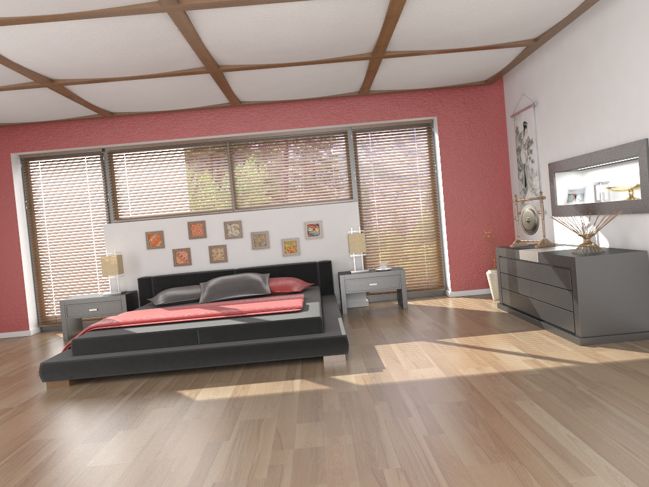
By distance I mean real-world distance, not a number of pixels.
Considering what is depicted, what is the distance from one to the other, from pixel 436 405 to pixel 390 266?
385 cm

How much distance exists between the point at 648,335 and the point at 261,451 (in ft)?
9.35

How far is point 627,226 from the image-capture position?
13.7 ft

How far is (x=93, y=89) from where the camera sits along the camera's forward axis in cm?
501

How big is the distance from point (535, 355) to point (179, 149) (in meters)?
4.69

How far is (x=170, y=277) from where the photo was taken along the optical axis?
20.4 ft

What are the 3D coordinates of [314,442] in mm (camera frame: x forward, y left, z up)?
(2565, 48, -907)

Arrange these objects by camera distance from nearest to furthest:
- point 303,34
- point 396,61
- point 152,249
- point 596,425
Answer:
point 596,425
point 303,34
point 396,61
point 152,249

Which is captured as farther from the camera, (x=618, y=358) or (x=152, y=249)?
(x=152, y=249)

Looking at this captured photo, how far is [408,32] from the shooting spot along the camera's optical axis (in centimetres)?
420

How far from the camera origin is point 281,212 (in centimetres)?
639

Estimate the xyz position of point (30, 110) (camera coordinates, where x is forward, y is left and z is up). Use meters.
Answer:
(5.43, 2.84, 1.28)

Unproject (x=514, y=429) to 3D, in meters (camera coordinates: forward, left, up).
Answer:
(2.51, -0.85, -0.83)

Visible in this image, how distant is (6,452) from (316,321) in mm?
2083

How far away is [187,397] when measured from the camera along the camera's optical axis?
11.3ft

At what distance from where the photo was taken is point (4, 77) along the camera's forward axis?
4.44 meters

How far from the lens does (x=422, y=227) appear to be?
670 centimetres

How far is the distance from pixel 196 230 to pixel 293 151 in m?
1.48

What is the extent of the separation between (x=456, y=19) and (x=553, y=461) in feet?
9.83

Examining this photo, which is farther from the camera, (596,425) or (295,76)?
(295,76)

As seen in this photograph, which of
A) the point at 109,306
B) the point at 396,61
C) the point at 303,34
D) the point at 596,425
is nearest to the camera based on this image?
the point at 596,425

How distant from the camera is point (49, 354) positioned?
526cm
